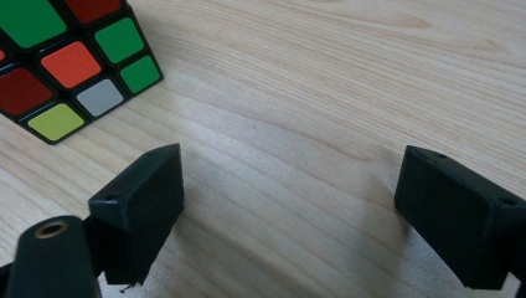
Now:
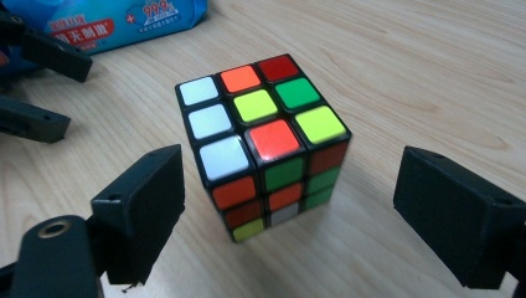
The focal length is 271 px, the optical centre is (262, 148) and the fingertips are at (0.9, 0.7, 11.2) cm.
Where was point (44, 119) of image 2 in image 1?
out of view
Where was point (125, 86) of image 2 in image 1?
out of view
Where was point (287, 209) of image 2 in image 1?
[97, 90]
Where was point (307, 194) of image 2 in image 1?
[112, 65]
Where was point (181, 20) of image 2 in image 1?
out of view
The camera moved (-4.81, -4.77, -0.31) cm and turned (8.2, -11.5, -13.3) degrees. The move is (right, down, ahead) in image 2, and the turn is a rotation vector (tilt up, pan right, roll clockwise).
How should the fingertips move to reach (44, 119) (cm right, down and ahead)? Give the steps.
Same point in image 1: out of view, so can't triangulate
Estimated depth ≈ 15.5 cm
Right of the camera ≈ -12.7 cm
Down from the camera ≈ -1.7 cm
From the fingertips = (right, down, depth) − fingertips = (-12.7, -1.7, 15.5) − (0.9, 0.7, 11.2) = (-13.6, -2.4, 4.3) cm
Between the fingers? no
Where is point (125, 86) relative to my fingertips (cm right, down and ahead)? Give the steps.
Same point in image 1: out of view, so can't triangulate
Estimated depth ≈ 20.7 cm
Right of the camera = (x − centre x) × depth ÷ focal length = (125 − 262) × 20.7 ÷ 271 = -10.5 cm
Down from the camera = (y − centre y) × depth ÷ focal length = (86 − 148) × 20.7 ÷ 271 = -4.7 cm
From the fingertips = (right, down, depth) − fingertips = (-10.5, -4.7, 20.7) − (0.9, 0.7, 11.2) = (-11.4, -5.4, 9.5) cm
Between the fingers? no
